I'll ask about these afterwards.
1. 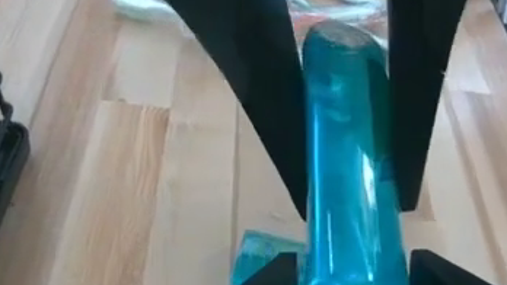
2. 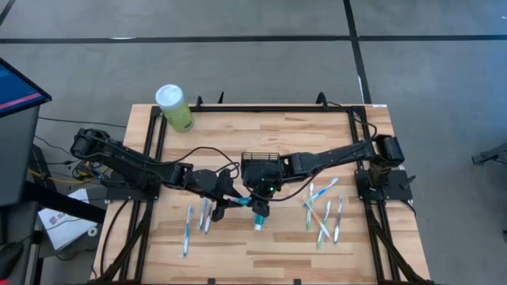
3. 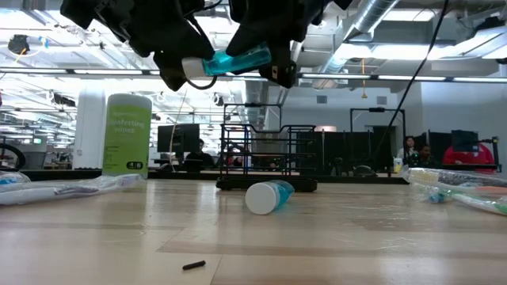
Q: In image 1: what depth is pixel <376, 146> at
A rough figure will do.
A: ~4 in
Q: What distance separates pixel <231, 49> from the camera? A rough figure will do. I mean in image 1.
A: ~4 in
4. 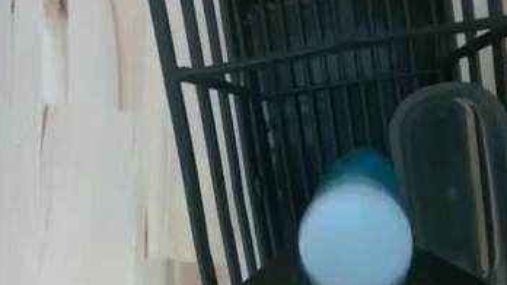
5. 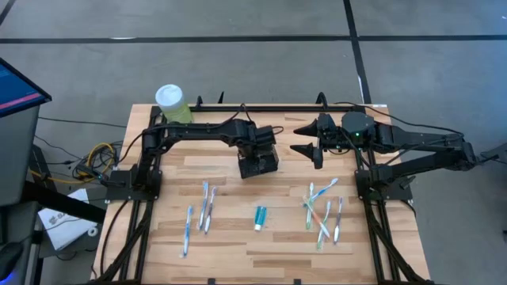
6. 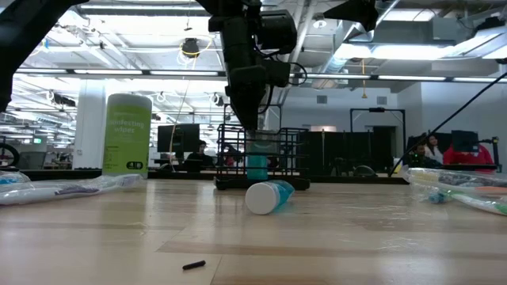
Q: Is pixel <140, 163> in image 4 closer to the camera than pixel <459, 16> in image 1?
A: no
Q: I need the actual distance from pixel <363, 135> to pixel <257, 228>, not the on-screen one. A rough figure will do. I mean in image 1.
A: ~7 in
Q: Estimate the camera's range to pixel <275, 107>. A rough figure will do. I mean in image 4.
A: ~8 in
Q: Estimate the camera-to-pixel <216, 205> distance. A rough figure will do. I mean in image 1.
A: ~11 in
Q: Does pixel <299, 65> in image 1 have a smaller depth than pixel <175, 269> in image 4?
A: yes
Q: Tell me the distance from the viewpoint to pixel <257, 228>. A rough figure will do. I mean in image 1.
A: ~11 in
